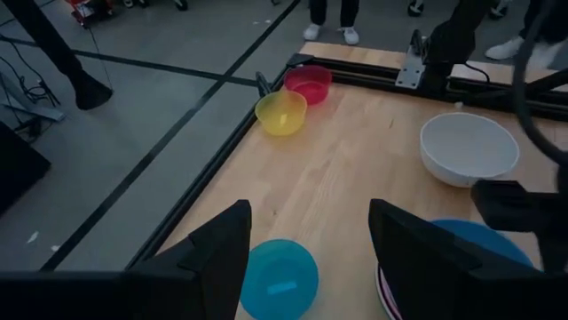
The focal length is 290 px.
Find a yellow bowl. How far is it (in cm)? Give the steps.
Location: (280, 108)
Opposite edges: (256, 113), (304, 113)
Size in pixels = 304 - 256 = 48 px
Actual size ≈ 11.6 cm
Distance from the camera = focal length · actual size / size in pixels = 290 · 11.6 / 48 = 70.1 cm
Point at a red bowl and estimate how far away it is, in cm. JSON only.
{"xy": [308, 78], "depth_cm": 77.0}
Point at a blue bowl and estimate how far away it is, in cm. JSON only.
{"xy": [280, 276], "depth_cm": 45.1}
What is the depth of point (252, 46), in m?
2.452
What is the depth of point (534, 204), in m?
0.232
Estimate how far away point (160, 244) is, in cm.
51.2
